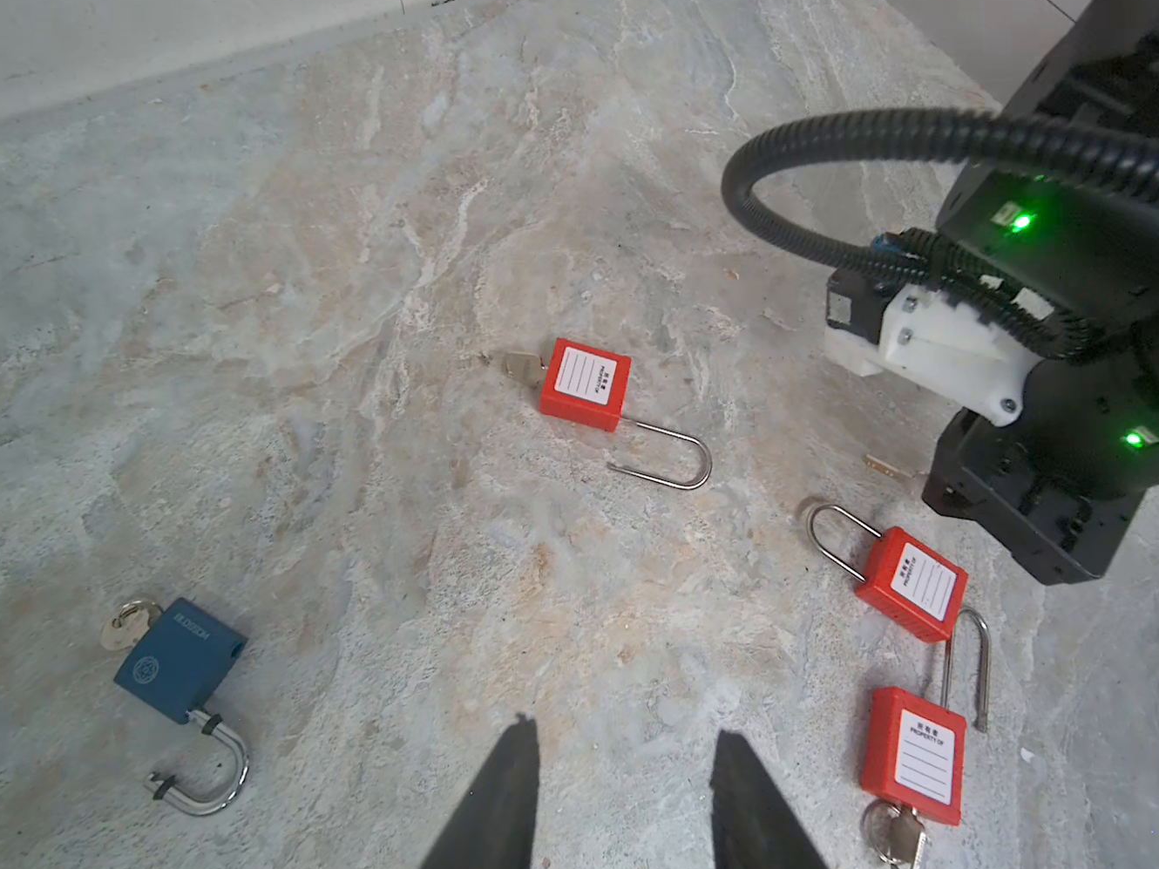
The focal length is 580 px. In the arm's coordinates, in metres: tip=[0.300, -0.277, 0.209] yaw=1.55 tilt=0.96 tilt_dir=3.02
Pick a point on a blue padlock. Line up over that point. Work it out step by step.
Blue padlock: at (180, 657)
Going straight down, the gripper lands at: (551, 751)
Offset right in the picture ≈ -0.162 m
Offset up in the picture ≈ 0.037 m
Picture right, in the arm's axes = (cos(yaw), sin(yaw)) = (cos(1.55), sin(1.55)) = (0.021, 1.000)
Picture up, in the arm's axes = (-sin(yaw), cos(yaw)) = (-1.000, 0.021)
Move = offset right × picture right + offset up × picture up = -0.162 × (0.021, 1.000) + 0.037 × (-1.000, 0.021) = (-0.040, -0.161) m
New position = tip + move = (0.300, -0.277) + (-0.040, -0.161) = (0.260, -0.438) m
Distance to move = √((-0.040)² + (-0.161)²) = 0.166 m
Lined up before moving (within 0.02 m)? 0.166 ≥ 0.02, so no
